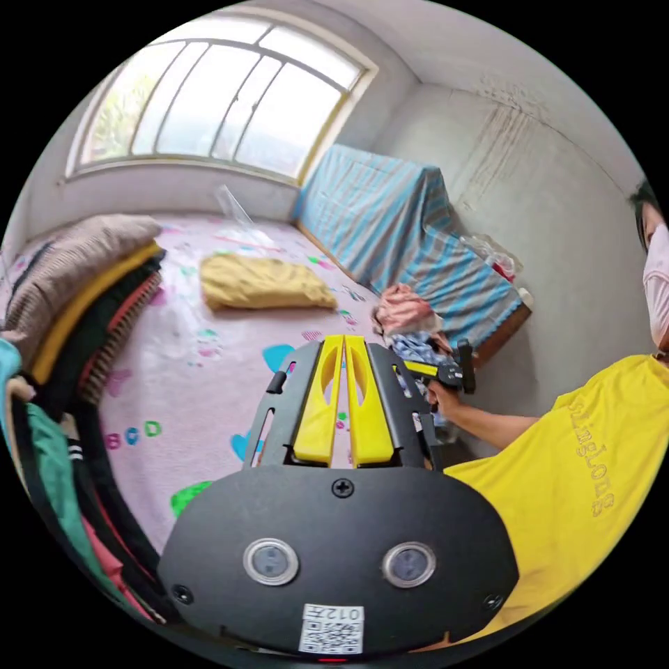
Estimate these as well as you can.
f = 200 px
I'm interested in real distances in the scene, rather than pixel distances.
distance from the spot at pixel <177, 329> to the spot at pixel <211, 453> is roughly 39 centimeters
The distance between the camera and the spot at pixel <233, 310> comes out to 67 centimeters.
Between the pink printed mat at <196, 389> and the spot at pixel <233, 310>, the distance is 36 centimeters.
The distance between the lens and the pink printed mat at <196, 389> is 41 centimeters.
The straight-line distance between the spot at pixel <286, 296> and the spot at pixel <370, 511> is 78 centimeters.
